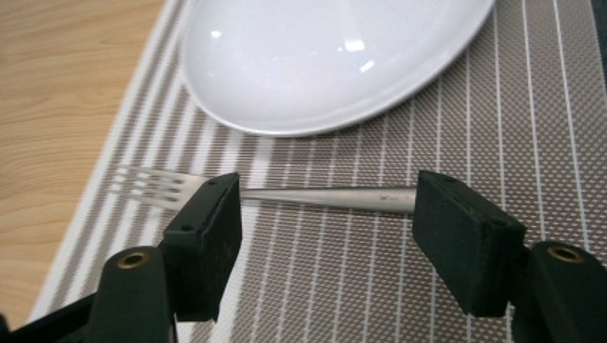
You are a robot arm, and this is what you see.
Of the spot at pixel (x=354, y=97) and the spot at pixel (x=222, y=162), which sits deeper in the scene? Answer in JSON. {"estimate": "spot at pixel (x=222, y=162)"}
Now find how far the spot at pixel (x=309, y=130) is from the spot at pixel (x=371, y=127). Answer in inches. Answer in JSON. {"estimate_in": 1.4}
Which of the spot at pixel (x=486, y=239) and the spot at pixel (x=309, y=130) is at the front, depth-wise? Answer in JSON. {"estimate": "spot at pixel (x=486, y=239)"}
Who is nearer to the camera, the spot at pixel (x=371, y=127) or the spot at pixel (x=481, y=222)? Answer in JSON. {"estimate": "spot at pixel (x=481, y=222)"}
Find the depth of the spot at pixel (x=435, y=147). Answer in inches. Answer in JSON. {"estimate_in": 5.8}
